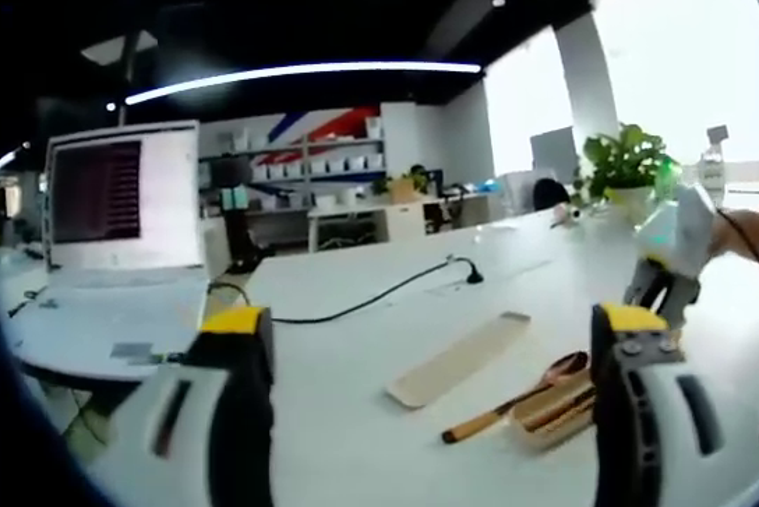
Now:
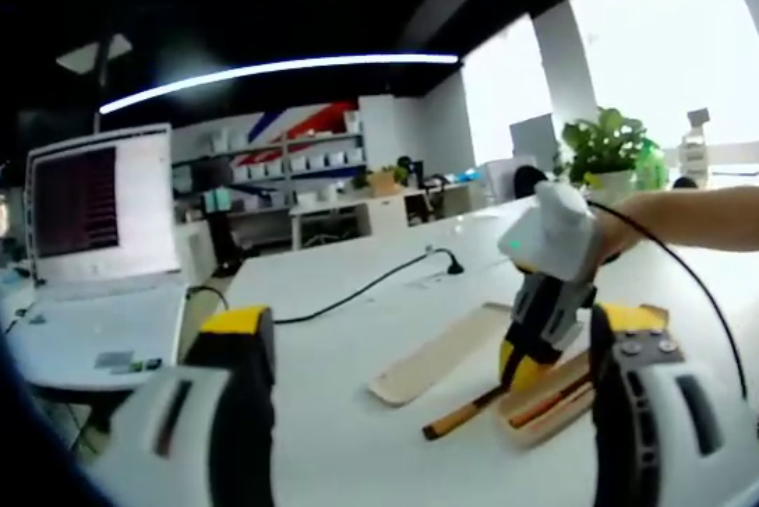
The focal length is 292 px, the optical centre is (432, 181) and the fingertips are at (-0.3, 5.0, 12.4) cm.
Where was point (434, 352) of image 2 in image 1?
[452, 358]
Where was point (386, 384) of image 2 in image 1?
[405, 388]
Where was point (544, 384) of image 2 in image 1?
[559, 391]
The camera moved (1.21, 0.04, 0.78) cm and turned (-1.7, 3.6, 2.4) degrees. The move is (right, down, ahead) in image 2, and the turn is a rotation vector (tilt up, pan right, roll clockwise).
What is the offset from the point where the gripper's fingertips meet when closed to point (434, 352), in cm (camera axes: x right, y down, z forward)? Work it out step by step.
Same point in image 1: (452, 358)
Lens distortion: too large to triangulate
Depth by eye ≈ 32.3 cm
Right of the camera ≈ 0.3 cm
Down from the camera ≈ 21.6 cm
Offset = (right, down, depth) - fingertips = (0.3, 21.6, 32.3) - (-0.3, 5.0, 12.4) = (0.6, 16.6, 19.9) cm
If I closed now, would that point be between the fingertips? no
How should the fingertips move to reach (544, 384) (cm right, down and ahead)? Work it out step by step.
Same point in image 1: (559, 391)
Lens distortion: too large to triangulate
Depth by eye ≈ 21.8 cm
Right of the camera ≈ 10.9 cm
Down from the camera ≈ 19.8 cm
Offset = (right, down, depth) - fingertips = (10.9, 19.8, 21.8) - (-0.3, 5.0, 12.4) = (11.2, 14.8, 9.4) cm
If I closed now, would that point be between the fingertips? no
